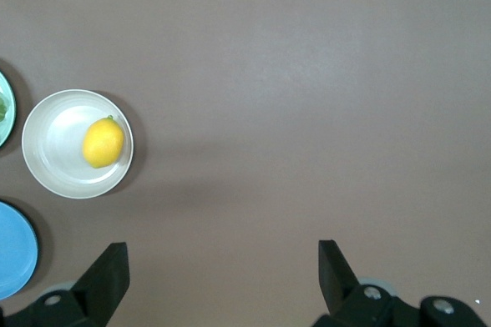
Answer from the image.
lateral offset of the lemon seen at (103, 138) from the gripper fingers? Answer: left 22.3 centimeters
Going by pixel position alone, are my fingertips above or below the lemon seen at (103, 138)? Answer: below
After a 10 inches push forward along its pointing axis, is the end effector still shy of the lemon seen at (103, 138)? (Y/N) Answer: Y
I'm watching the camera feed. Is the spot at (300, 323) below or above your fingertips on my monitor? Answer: below
